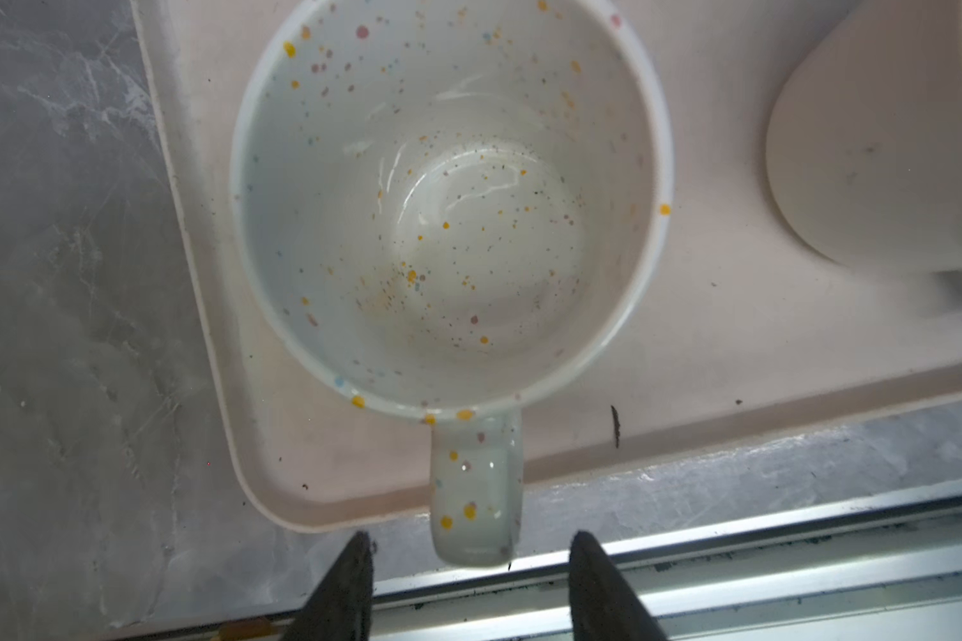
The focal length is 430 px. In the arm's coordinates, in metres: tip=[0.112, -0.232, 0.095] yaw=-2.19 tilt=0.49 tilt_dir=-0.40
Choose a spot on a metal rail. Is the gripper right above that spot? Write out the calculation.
Metal rail: at (803, 575)
Going straight down, the gripper lands at: (475, 556)
Error right in the image: about 0.115 m
Error up in the image: about -0.043 m
Image right, in the arm's axes = (cos(yaw), sin(yaw)) = (cos(-2.19), sin(-2.19)) = (-0.580, -0.814)
Image up, in the arm's axes = (-sin(yaw), cos(yaw)) = (0.814, -0.580)
Move = error right * image right + error up * image up = 0.115 * (-0.580, -0.814) + (-0.043) * (0.814, -0.580) = (-0.102, -0.069) m
Goal = tip + move = (0.112, -0.232) + (-0.102, -0.069) = (0.010, -0.301) m
Distance to move = sqrt((-0.102)^2 + (-0.069)^2) = 0.123 m
Lined up (within 0.02 m)? 0.123 >= 0.02, so no
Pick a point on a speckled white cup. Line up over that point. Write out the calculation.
Speckled white cup: at (451, 190)
Going straight down, the gripper lands at: (475, 556)
Error right in the image: about -0.019 m
Error up in the image: about 0.098 m
Image right, in the arm's axes = (cos(yaw), sin(yaw)) = (cos(-2.19), sin(-2.19)) = (-0.580, -0.814)
Image up, in the arm's axes = (-sin(yaw), cos(yaw)) = (0.814, -0.580)
Move = error right * image right + error up * image up = -0.019 * (-0.580, -0.814) + 0.098 * (0.814, -0.580) = (0.091, -0.041) m
Goal = tip + move = (0.112, -0.232) + (0.091, -0.041) = (0.203, -0.273) m
Distance to move = sqrt(0.091^2 + (-0.041)^2) = 0.100 m
Lined up before the move (within 0.02 m)? 0.100 >= 0.02, so no
